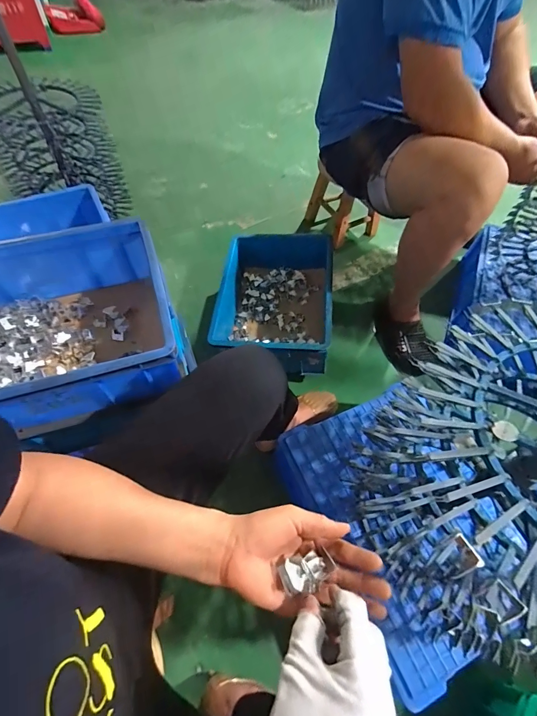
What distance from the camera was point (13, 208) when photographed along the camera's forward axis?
867 mm

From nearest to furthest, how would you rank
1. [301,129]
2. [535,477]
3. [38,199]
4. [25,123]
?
[535,477] < [38,199] < [25,123] < [301,129]

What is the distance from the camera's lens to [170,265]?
108.3 cm

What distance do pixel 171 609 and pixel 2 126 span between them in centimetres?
138.4

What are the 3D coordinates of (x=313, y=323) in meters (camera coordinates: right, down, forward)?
(0.130, -0.101, 1.004)

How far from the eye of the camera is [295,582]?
310 mm

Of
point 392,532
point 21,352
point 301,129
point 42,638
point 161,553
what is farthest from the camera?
point 301,129

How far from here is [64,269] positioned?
0.657 m

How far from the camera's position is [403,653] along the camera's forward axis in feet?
1.752

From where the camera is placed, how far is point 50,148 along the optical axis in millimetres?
1045

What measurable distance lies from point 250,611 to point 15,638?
61.4cm

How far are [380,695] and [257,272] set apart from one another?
984 millimetres

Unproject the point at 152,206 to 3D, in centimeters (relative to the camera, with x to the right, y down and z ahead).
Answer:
(-45.3, -58.8, 134.7)

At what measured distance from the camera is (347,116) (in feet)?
2.503

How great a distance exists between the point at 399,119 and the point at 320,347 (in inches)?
19.85

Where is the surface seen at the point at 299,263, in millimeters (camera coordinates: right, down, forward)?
(95, -290, 1061)

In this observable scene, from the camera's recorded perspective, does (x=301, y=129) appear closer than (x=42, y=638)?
No

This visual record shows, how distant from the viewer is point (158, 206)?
136.3 centimetres

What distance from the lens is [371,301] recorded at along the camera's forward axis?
1108 mm

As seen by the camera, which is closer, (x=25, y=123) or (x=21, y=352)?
(x=21, y=352)

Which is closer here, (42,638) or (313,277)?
(42,638)

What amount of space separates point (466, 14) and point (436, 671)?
107.6 centimetres

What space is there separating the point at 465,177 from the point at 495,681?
877 mm
